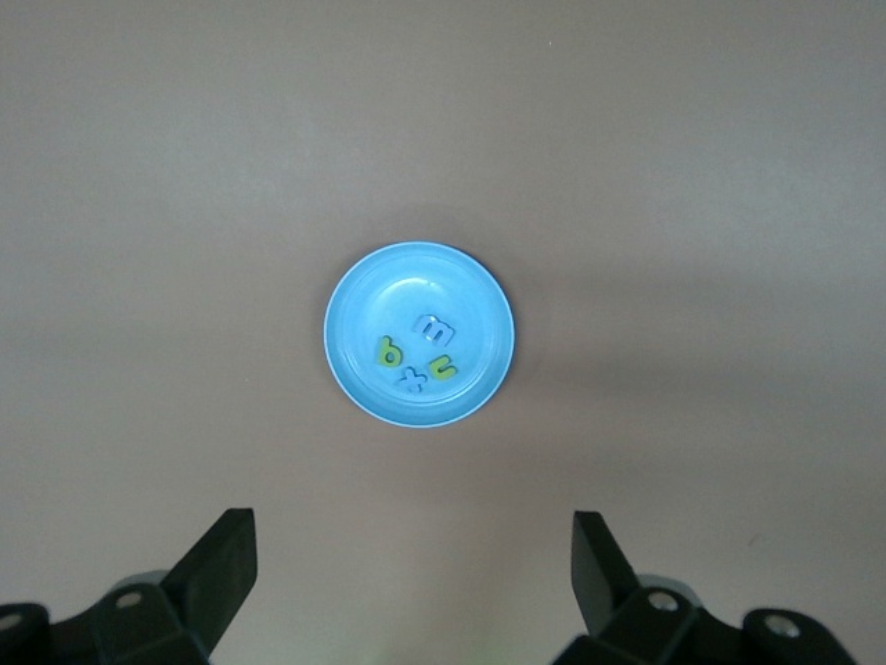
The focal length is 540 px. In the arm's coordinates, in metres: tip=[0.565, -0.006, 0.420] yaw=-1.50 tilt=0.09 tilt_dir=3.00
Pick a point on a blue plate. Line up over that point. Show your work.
Blue plate: pixel (420, 322)
Where the gripper would land: (445, 326)
Gap right in the image ≈ -0.027 m
Gap up in the image ≈ 0.006 m
Image right, in the arm's axes = (cos(yaw), sin(yaw)) = (cos(-1.50), sin(-1.50)) = (0.071, -0.997)
Image up, in the arm's axes = (-sin(yaw), cos(yaw)) = (0.997, 0.071)
Move = gap right * image right + gap up * image up = -0.027 * (0.071, -0.997) + 0.006 * (0.997, 0.071) = (0.004, 0.027) m
New position = tip + move = (0.565, -0.006) + (0.004, 0.027) = (0.569, 0.021) m
Length of the move = sqrt(0.004^2 + 0.027^2) = 0.027 m
Lined up before moving (within 0.02 m)? 0.027 >= 0.02, so no
